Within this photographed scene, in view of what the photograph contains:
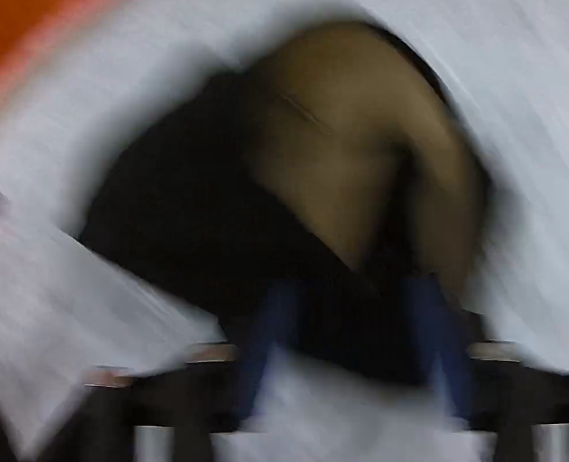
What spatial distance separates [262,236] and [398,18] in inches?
13.44

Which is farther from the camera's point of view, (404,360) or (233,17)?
(233,17)

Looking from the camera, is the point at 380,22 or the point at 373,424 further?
the point at 380,22

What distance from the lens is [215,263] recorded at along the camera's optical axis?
0.805 feet

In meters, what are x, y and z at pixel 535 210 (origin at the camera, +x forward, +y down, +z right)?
(0.198, -0.010, 0.167)

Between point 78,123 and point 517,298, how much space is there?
1.914 ft

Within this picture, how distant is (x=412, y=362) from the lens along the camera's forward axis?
17.5 centimetres

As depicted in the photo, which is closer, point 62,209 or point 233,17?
point 62,209

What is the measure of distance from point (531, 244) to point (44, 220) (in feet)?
1.58

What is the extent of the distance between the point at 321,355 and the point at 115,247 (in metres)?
0.20

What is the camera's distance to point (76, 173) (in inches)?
15.42

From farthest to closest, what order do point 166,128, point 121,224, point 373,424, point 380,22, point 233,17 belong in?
point 233,17 > point 380,22 > point 166,128 > point 121,224 > point 373,424

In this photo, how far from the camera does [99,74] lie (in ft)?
1.86

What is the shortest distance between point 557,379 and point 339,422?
13.3 centimetres

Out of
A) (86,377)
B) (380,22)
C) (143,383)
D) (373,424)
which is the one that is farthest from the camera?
(380,22)

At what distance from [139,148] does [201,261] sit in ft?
0.53

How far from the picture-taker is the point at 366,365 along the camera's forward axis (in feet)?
0.60

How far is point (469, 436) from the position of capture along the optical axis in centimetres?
14.6

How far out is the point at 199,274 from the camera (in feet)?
0.81

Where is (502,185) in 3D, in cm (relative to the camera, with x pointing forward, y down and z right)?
(21.7, -3.0, 15.2)

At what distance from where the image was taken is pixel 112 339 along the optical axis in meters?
0.25

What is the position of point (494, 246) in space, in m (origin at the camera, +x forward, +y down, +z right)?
(0.197, 0.012, 0.130)

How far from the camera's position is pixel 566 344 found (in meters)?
0.15
